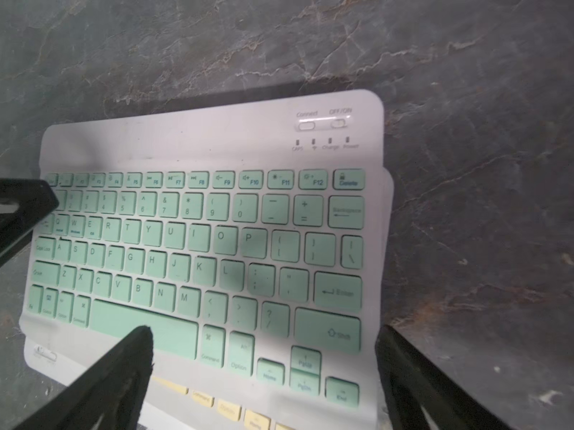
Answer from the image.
* **estimated depth of the spot at (139, 74):** 19 centimeters
* **far object the spot at (78, 168) vs the spot at (57, 113):** the spot at (57, 113)
* **the spot at (78, 308) distance from viewpoint:** 16 centimeters
* **the spot at (540, 262) observed depth:** 13 centimeters
* **lens-to-spot at (347, 100) distance:** 13 centimeters
* **distance camera to the spot at (236, 371):** 14 centimeters
* **distance from the spot at (57, 113) to the spot at (236, 371):** 27 centimeters
